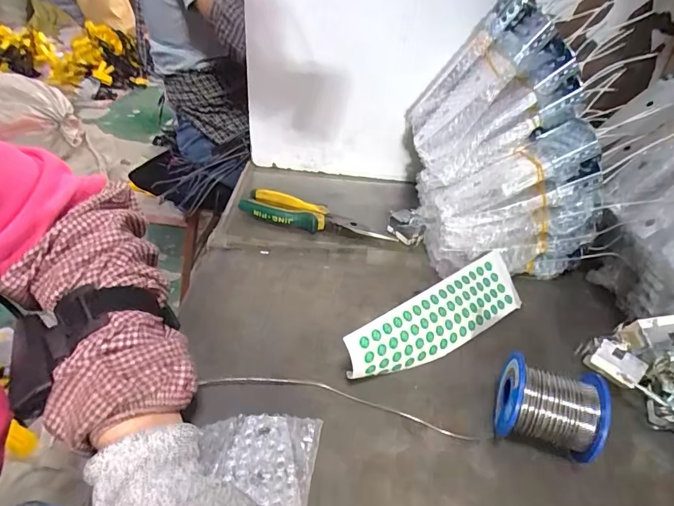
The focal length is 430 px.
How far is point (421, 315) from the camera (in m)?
0.395
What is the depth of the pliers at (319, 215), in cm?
53.8
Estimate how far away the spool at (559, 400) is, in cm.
32.5
